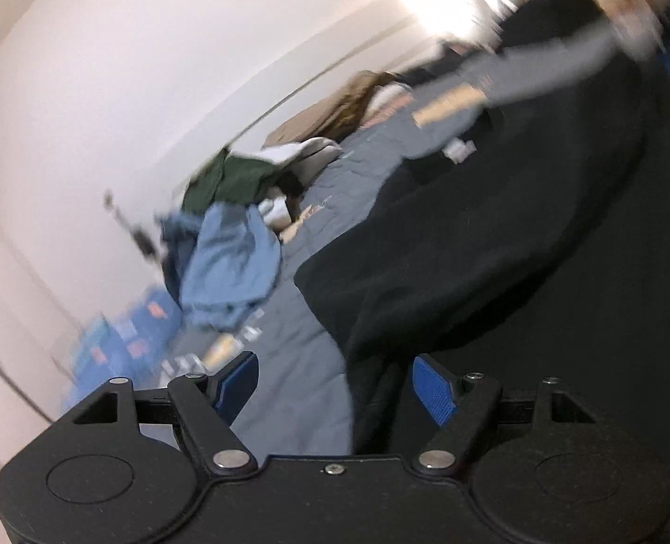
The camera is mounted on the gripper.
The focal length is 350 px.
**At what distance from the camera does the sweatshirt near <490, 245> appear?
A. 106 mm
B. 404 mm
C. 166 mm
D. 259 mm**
D

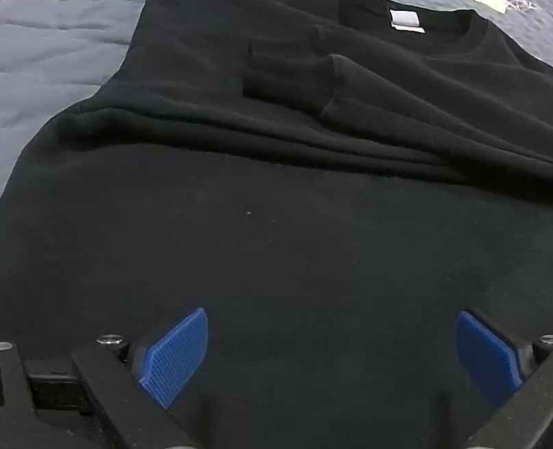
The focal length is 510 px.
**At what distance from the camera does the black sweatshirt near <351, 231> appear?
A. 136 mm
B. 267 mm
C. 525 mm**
B

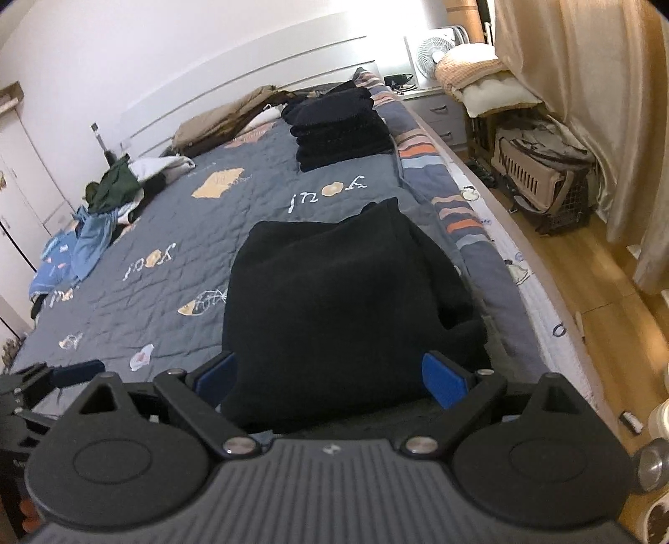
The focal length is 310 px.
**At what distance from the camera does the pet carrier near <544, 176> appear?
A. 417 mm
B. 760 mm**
B

